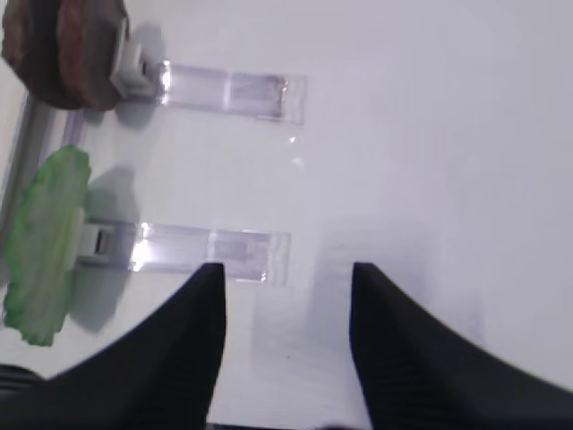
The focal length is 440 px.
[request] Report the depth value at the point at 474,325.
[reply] 0.329 metres
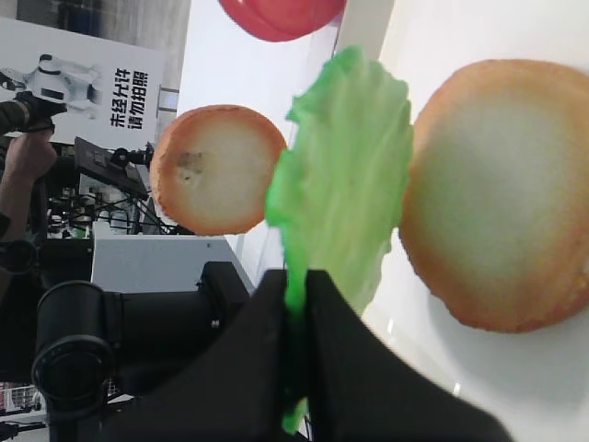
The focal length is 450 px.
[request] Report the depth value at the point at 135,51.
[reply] 2.319 metres
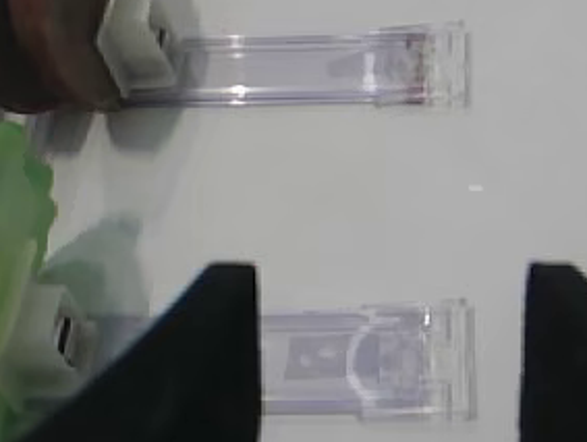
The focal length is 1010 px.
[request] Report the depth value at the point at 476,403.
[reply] 0.328 metres
